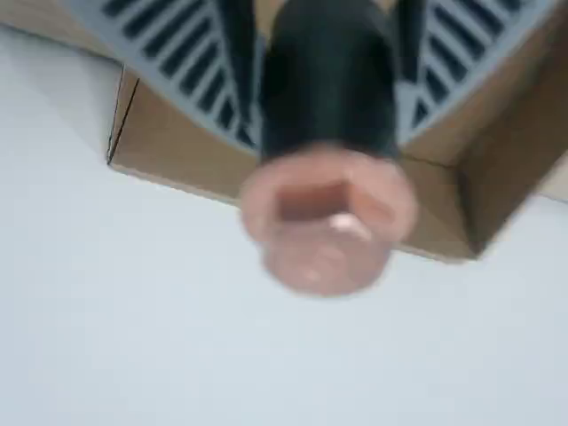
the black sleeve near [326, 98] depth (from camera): 4.0in
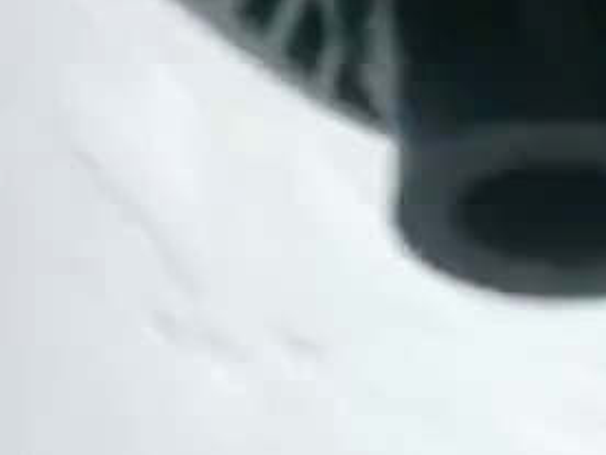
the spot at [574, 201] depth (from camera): 4.5in
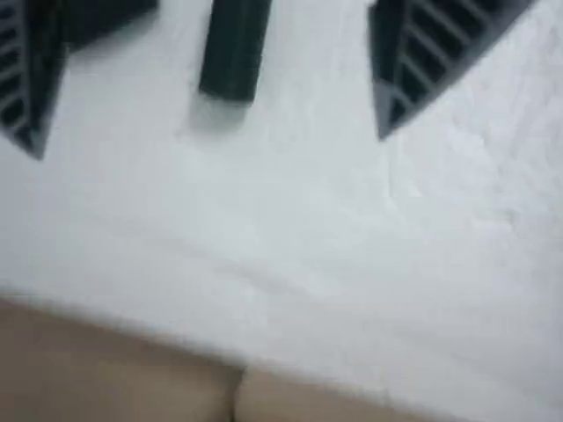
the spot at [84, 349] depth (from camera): 11.0in
